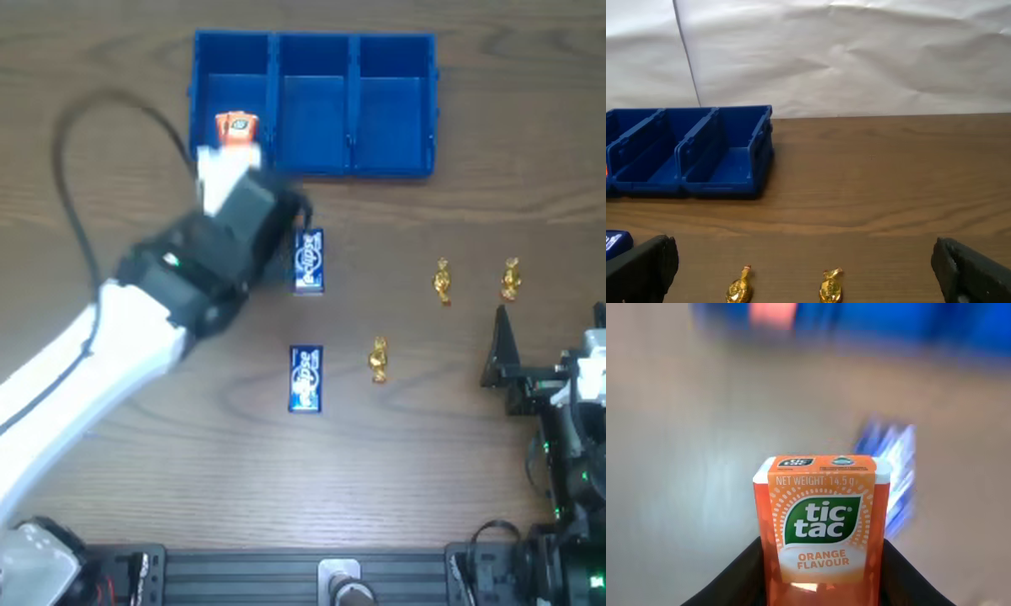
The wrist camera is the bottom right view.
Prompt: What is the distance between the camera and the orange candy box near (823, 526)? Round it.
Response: 7 centimeters.

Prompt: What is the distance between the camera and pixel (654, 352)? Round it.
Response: 25 centimeters.

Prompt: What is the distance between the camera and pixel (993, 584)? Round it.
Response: 24 centimeters.

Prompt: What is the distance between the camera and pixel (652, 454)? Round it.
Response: 23 centimeters.

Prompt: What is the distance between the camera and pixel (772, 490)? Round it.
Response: 7 centimeters.

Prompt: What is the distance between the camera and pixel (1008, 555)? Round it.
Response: 25 centimeters.

